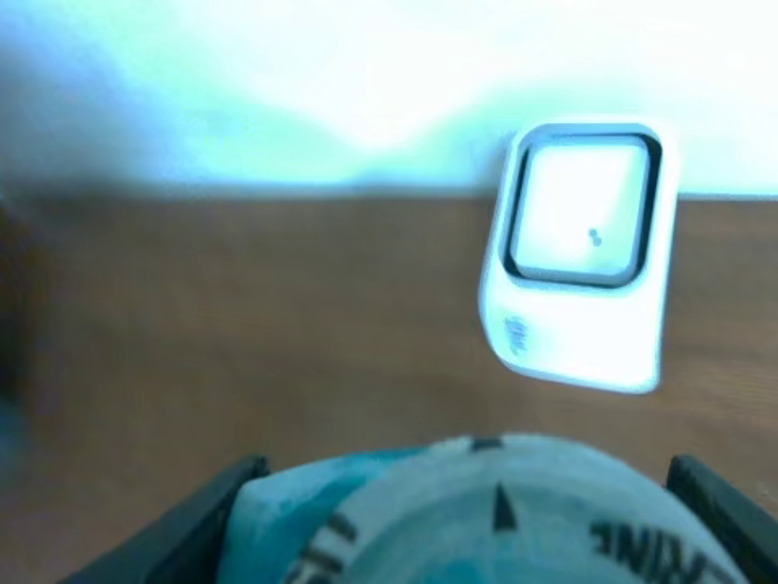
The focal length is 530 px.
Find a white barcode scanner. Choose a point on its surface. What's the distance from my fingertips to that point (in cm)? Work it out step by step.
Where the fingertips would meet: pixel (464, 483), depth ~ 9.5 cm
White barcode scanner: pixel (584, 221), depth ~ 26.2 cm
Ahead = object depth - fingertip depth = 26.2 - 9.5 = 16.7 cm
Right of the fingertips ~ 5.9 cm
Down from the fingertips ~ -6.9 cm
Straight-line distance = sqrt(ahead**2 + right**2 + down**2) = sqrt(16.7**2 + 5.9**2 + (-6.9)**2) = 19.0 cm
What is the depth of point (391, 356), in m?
0.35
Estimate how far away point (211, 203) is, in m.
0.51
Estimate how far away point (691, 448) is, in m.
0.26
